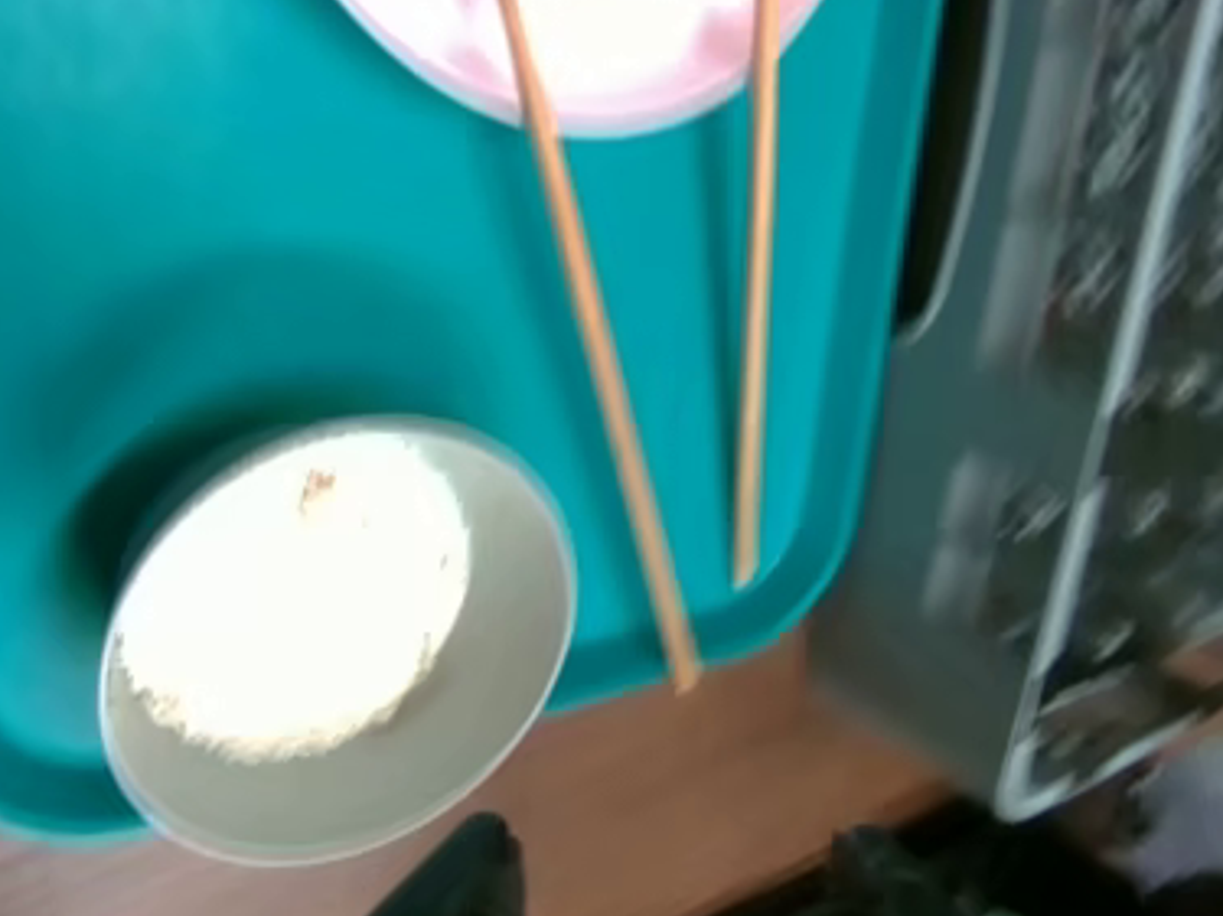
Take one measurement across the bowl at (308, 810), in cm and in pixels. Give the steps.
Real size ≈ 12.3 cm
Edge pixels: (139, 807), (530, 472)
Apparent size = √((530 − 139)² + (807 − 472)²) = 515 px
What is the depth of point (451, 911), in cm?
7.2
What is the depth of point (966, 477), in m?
0.373
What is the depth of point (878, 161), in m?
0.361
